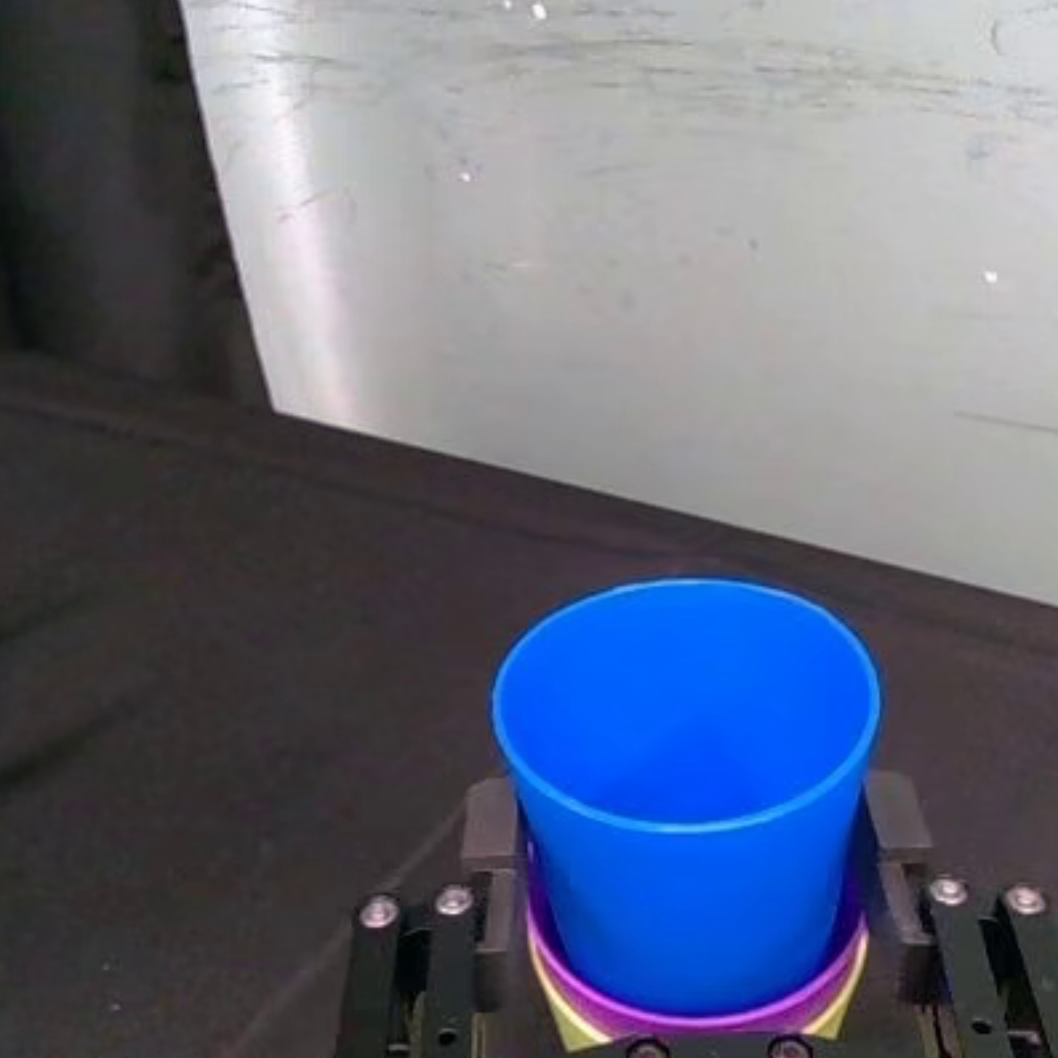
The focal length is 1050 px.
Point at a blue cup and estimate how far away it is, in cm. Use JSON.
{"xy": [686, 720], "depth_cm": 20.6}
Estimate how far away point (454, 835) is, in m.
0.329
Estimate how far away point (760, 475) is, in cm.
78.2
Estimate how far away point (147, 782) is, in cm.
35.7
